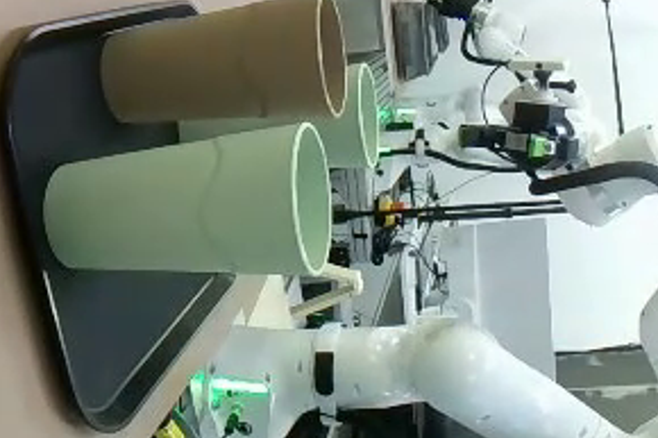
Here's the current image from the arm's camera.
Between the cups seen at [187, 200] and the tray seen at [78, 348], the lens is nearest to the cups.
